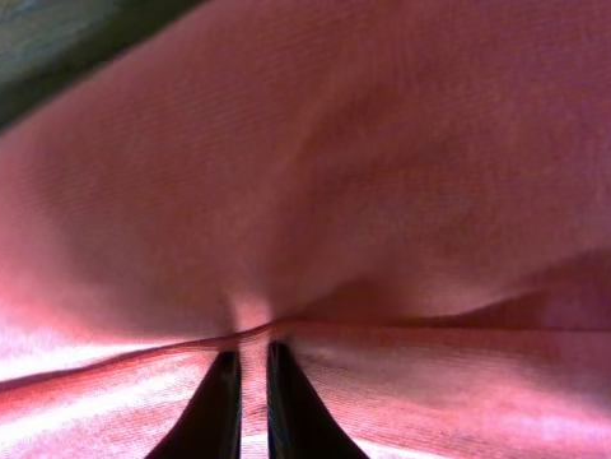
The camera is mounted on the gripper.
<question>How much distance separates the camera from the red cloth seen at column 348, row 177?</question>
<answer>approximately 7.3cm</answer>
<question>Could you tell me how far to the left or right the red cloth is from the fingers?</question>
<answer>1.7cm right</answer>
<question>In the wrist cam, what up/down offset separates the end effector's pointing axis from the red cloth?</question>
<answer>4.9cm up</answer>
